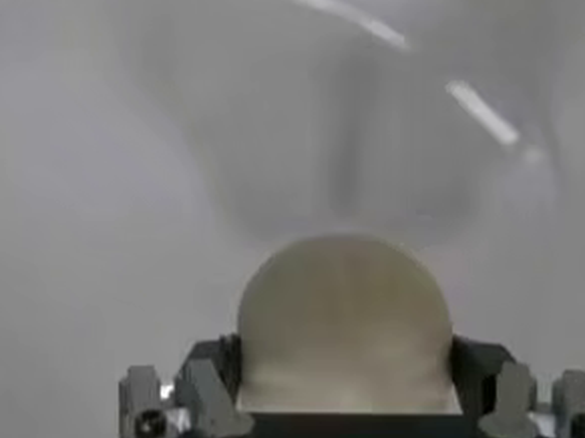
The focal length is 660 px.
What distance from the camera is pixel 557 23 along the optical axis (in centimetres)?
34.8

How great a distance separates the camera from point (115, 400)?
0.336m

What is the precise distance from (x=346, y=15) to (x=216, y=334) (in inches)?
6.95

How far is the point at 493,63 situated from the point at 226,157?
149 mm

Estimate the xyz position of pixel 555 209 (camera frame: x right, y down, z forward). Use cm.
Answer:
(14.0, -0.5, 34.3)

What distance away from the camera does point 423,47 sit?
0.336 meters

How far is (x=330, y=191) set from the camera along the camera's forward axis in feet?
1.114

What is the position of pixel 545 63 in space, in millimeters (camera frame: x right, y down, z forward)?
(137, -84, 348)

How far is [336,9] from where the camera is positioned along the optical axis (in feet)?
1.096

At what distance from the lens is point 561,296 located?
0.346 m

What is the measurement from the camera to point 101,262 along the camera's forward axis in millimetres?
336

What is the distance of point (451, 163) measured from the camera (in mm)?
340

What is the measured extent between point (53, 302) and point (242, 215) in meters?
0.103

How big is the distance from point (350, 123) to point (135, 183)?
0.375 ft

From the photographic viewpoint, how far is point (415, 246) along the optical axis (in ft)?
1.115

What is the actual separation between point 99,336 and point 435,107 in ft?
0.680

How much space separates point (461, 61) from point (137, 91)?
16.7 centimetres

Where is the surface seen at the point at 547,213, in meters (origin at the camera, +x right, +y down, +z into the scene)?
(0.134, -0.003, 0.340)
